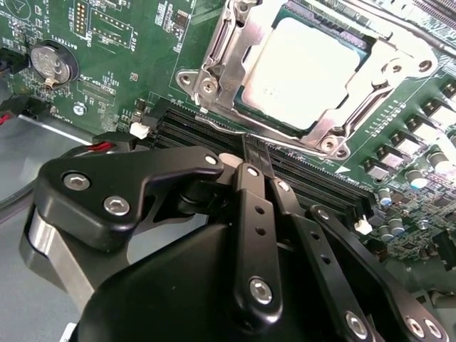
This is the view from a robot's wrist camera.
- Is the pale silvery square cpu narrow enough for fingers limited to a 2.6 cm opening? Write 1 for yes and 0 for no.
- 0
- Seen from the wrist camera, is moving the pale silvery square cpu toward the thin silvery metal cpu cover seen at x=388, y=75 a move to the right or to the left?
- right
